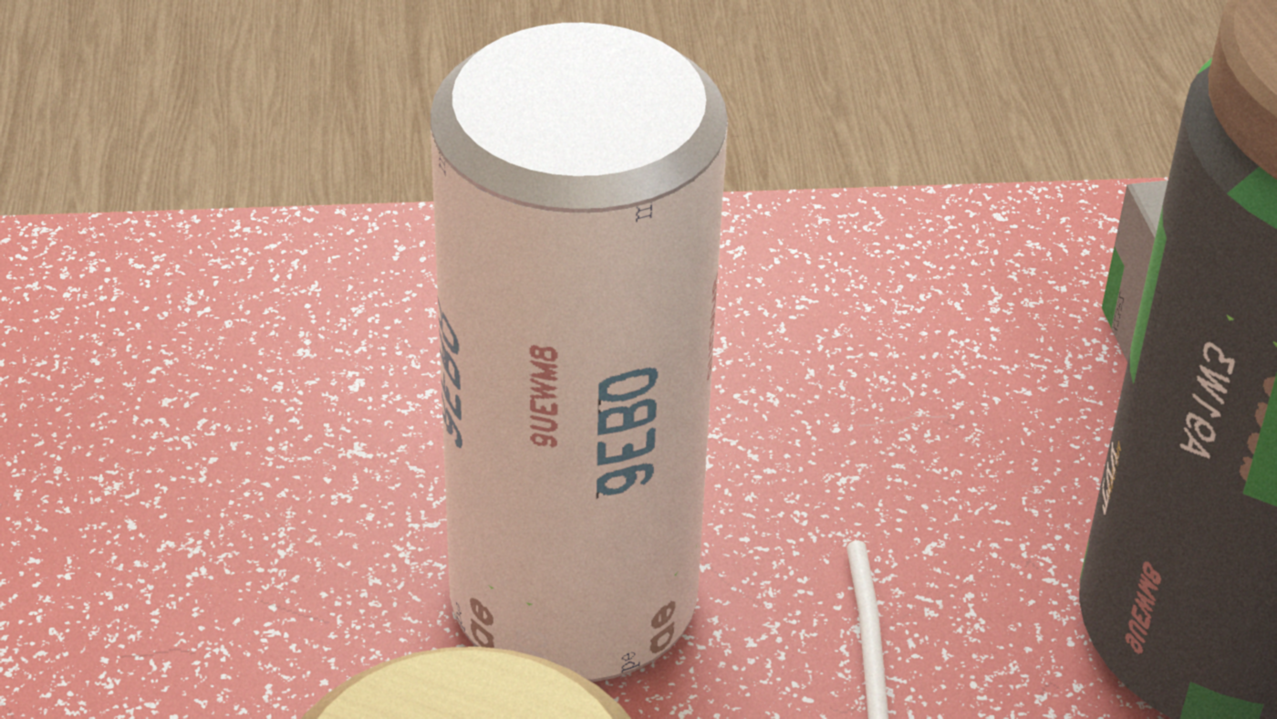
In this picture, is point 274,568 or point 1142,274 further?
point 1142,274

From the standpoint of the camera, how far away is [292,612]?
51.9 centimetres

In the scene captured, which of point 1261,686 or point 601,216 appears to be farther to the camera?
point 1261,686

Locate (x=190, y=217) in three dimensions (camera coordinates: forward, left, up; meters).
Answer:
(0.614, 0.113, 0.036)

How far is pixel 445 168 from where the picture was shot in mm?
427

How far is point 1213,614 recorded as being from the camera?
472 millimetres

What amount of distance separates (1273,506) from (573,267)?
13.7 centimetres

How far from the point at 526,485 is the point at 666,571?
4.2 cm

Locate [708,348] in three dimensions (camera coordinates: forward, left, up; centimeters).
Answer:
(46.1, -1.3, 0.2)

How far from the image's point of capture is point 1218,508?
45.6 centimetres

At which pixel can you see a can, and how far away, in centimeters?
(576, 339), 43.6 centimeters

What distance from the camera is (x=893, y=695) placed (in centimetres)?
50.6

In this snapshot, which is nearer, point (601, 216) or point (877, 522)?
point (601, 216)

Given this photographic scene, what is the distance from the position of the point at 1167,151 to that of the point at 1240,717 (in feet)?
5.741

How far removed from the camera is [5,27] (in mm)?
2273

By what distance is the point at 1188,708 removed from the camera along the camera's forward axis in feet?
1.611

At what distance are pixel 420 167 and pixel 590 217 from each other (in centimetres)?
173.5

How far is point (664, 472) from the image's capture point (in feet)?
1.536
